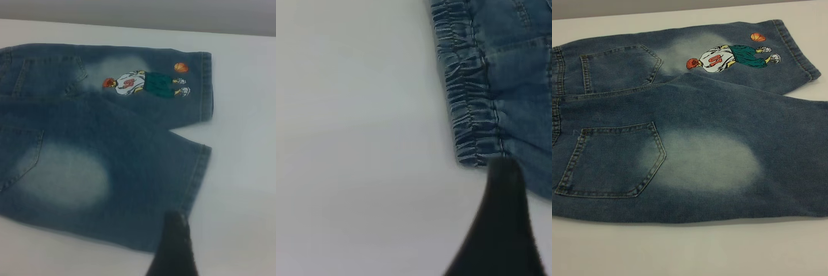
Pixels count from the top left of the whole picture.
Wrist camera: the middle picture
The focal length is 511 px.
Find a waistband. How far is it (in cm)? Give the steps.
Pixel: (466, 84)
Endpoints: (443, 71), (484, 63)
Apparent size = sqrt((484 - 443)^2 + (71 - 63)^2) = 42 px
Real size: about 4.3 cm
Depth = focal length * real size / apparent size = 511 * 4.3 / 42 = 52.3 cm
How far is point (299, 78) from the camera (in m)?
0.537
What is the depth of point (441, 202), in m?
0.455
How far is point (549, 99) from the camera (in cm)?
50.3
